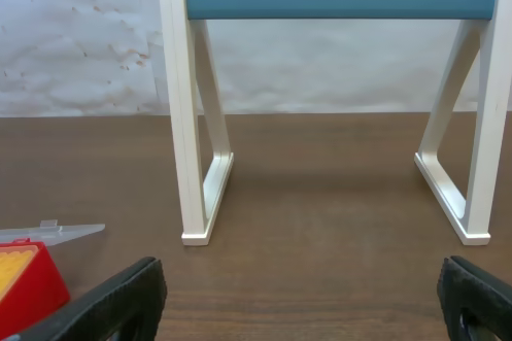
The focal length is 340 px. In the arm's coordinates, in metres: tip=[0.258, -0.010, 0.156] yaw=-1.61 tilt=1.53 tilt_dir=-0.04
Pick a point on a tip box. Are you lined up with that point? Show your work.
Tip box: pixel (9, 280)
Spot straight below the gripper: below the picture
Offset right in the picture ~ -0.202 m
Offset up in the picture ~ 0.086 m
Picture right, in the arm's axes = (cos(yaw), sin(yaw)) = (cos(-1.61), sin(-1.61)) = (-0.039, -0.999)
Picture up, in the arm's axes = (-sin(yaw), cos(yaw)) = (0.999, -0.039)
Move = offset right * picture right + offset up * picture up = -0.202 * (-0.039, -0.999) + 0.086 * (0.999, -0.039) = (0.094, 0.198) m
New position = tip + move = (0.258, -0.010) + (0.094, 0.198) = (0.352, 0.188) m
Length of the move = sqrt(0.094**2 + 0.198**2) = 0.219 m
Lined up (within 0.02 m)? 0.219 >= 0.02, so no
